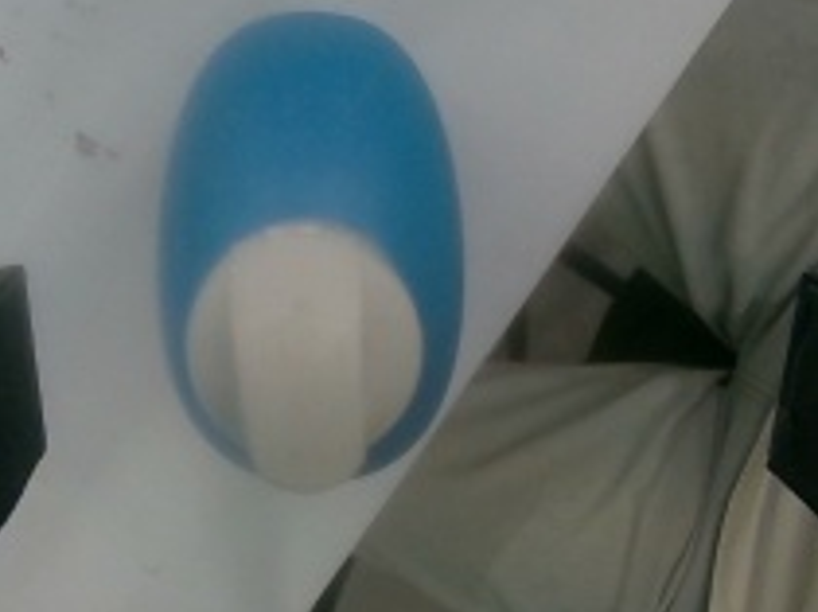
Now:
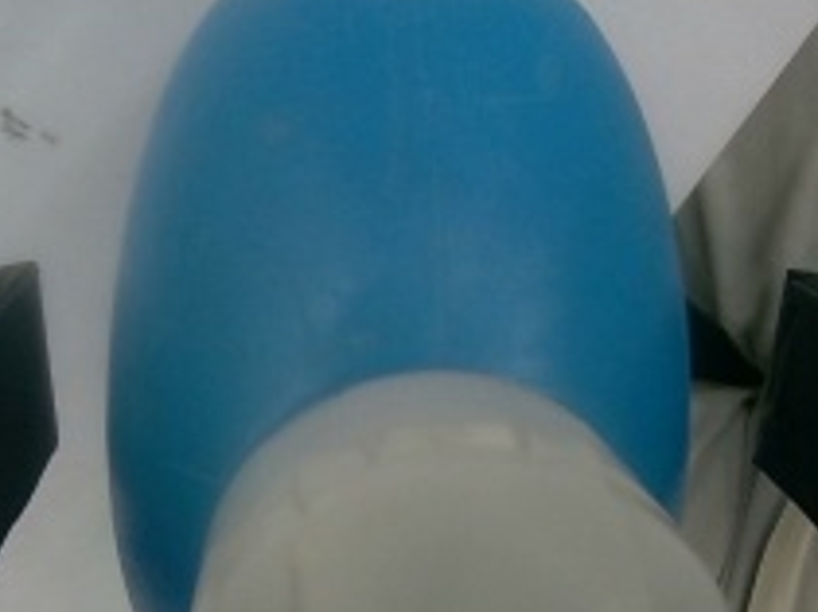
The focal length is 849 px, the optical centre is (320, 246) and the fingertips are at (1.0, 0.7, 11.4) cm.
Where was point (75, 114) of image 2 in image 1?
[131, 136]
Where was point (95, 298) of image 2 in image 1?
[149, 273]
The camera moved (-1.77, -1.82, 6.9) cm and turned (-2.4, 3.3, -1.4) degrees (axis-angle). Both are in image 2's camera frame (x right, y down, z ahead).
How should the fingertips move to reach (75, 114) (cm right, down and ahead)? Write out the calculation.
In image 1: (131, 136)
Lens distortion: small
Corrected for the turn = (131, 136) rotated by (2.4, -3.3, 1.4) degrees = (81, 92)
Disparity in y = 92 − 114 = -22 px
Pixels from centre = 92 − 246 = -154 px
Depth = (focal length × move down − pixels from centre × move ahead) ÷ disparity = (849 × (-1.82) − (-154) × 6.9) ÷ (-22) = (-1545.18 − (-1062.6)) ÷ (-22) = -482.58 ÷ (-22) = 21.9 cm
Right of the camera = (x − centre x) × depth ÷ focal length = (75 − 320) × 21.9 ÷ 849 = -6.3 cm
Down from the camera = (y − centre y) × depth ÷ focal length = (114 − 246) × 21.9 ÷ 849 = -3.4 cm
From the fingertips = (right, down, depth) − fingertips = (-6.3, -3.4, 21.9) − (1.0, 0.7, 11.4) = (-7.3, -4.1, 10.5) cm
Would the fingertips close on that exact spot? no
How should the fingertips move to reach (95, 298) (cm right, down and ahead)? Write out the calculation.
In image 1: (149, 273)
Lens distortion: small
Corrected for the turn = (149, 273) rotated by (2.4, -3.3, 1.4) degrees = (97, 233)
Disparity in y = 233 − 298 = -65 px
Pixels from centre = 233 − 246 = -13 px
Depth = (focal length × move down − pixels from centre × move ahead) ÷ disparity = (849 × (-1.82) − (-13) × 6.9) ÷ (-65) = (-1545.18 − (-89.7)) ÷ (-65) = -1455.48 ÷ (-65) = 22.4 cm
Right of the camera = (x − centre x) × depth ÷ focal length = (95 − 320) × 22.4 ÷ 849 = -5.9 cm
Down from the camera = (y − centre y) × depth ÷ focal length = (298 − 246) × 22.4 ÷ 849 = 1.4 cm
From the fingertips = (right, down, depth) − fingertips = (-5.9, 1.4, 22.4) − (1.0, 0.7, 11.4) = (-6.9, 0.7, 11.0) cm
Would the fingertips close on that exact spot? no
